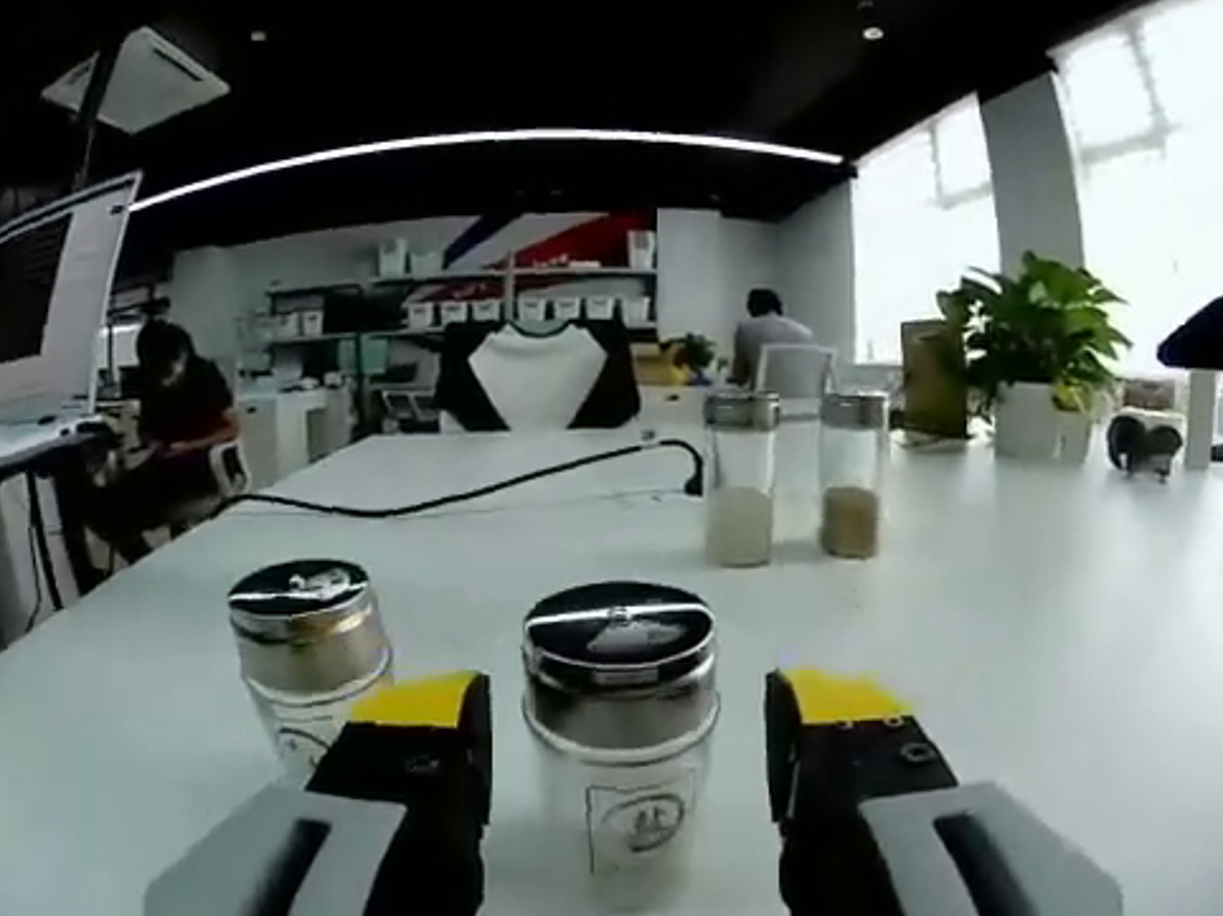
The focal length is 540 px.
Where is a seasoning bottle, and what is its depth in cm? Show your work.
Position in the image: (744, 419)
Edges: (709, 479), (772, 479)
Span in pixels = 772 - 709 = 63 px
True span ≈ 4.4 cm
Depth = focal length × true span / span in pixels = 540 × 4.4 / 63 = 37.7 cm
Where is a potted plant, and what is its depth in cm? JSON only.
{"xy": [1036, 331], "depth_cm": 68.8}
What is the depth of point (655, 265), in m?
4.989
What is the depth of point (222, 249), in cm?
415.6
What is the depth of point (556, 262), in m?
4.933
